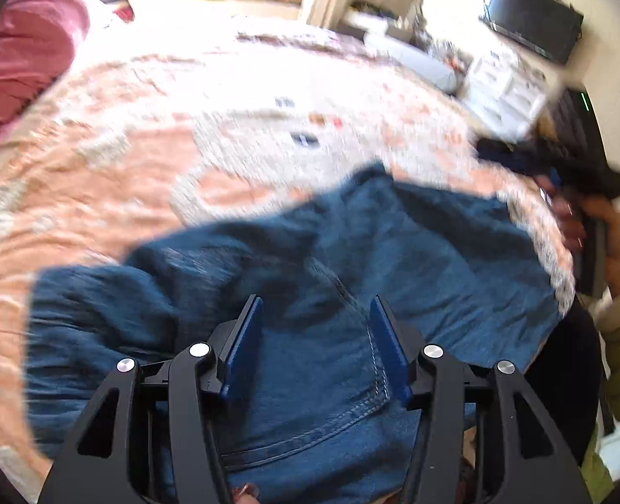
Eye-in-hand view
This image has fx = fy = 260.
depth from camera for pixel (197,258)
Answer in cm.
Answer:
12.4 centimetres
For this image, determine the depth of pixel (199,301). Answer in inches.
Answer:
4.5 inches
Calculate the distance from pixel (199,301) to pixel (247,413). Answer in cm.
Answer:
5.6 centimetres
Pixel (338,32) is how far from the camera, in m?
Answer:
2.057 metres
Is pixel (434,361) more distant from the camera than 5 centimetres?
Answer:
yep
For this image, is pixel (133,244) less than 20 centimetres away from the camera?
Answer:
yep
